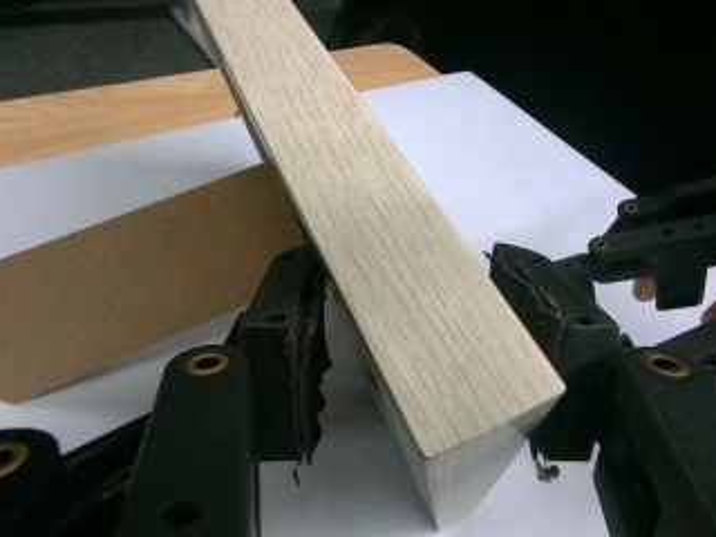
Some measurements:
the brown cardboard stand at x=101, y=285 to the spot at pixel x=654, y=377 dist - 18.3 cm
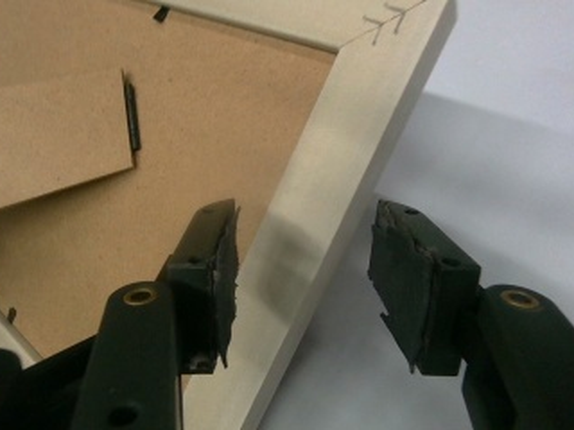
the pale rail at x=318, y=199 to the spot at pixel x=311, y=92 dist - 3.5 cm
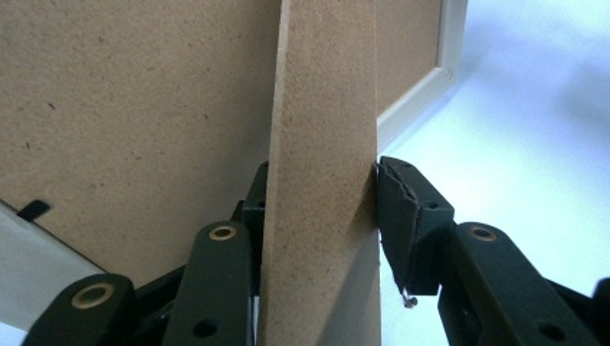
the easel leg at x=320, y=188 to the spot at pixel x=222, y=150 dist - 8.0 cm
